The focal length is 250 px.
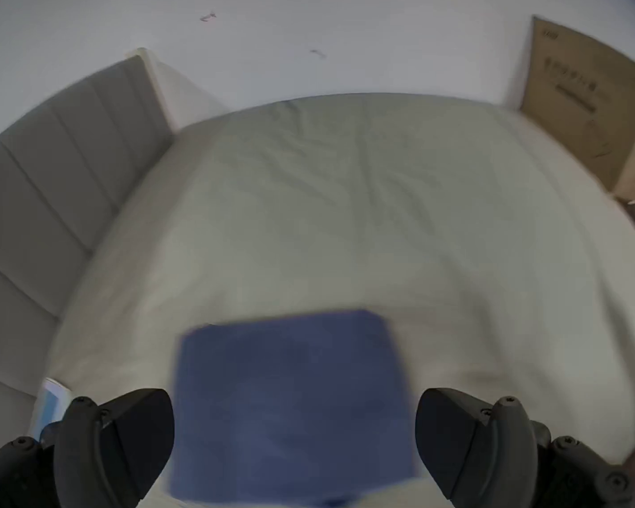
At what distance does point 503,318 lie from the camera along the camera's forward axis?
0.267 metres

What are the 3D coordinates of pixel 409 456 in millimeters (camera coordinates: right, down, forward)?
(92, 185, 176)

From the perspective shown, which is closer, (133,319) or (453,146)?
(133,319)

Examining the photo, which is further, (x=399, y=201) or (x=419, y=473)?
(x=399, y=201)

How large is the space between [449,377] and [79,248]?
26.94 inches

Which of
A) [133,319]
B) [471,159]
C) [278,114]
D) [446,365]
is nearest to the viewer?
[446,365]

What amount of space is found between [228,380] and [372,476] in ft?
0.570

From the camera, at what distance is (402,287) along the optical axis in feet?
0.998

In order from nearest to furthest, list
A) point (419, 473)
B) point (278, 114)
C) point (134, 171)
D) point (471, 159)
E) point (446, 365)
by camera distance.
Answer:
point (419, 473)
point (446, 365)
point (471, 159)
point (134, 171)
point (278, 114)

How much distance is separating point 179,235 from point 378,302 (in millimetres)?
333

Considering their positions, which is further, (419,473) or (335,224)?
(335,224)

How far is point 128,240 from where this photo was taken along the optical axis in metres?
0.397

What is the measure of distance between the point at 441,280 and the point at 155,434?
332 mm

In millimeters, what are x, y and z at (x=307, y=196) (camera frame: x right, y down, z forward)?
(-16, -99, 428)

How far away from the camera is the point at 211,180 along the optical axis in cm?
49.1

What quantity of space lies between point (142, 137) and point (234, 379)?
769mm

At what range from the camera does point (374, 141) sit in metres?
0.555

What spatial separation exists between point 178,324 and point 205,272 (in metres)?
0.084

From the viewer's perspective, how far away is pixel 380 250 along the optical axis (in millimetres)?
343

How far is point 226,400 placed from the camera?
0.216 meters

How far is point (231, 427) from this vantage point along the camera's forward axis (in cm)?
19.7

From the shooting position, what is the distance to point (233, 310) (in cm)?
29.2

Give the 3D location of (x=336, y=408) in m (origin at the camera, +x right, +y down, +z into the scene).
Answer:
(0.021, 0.145, 0.210)
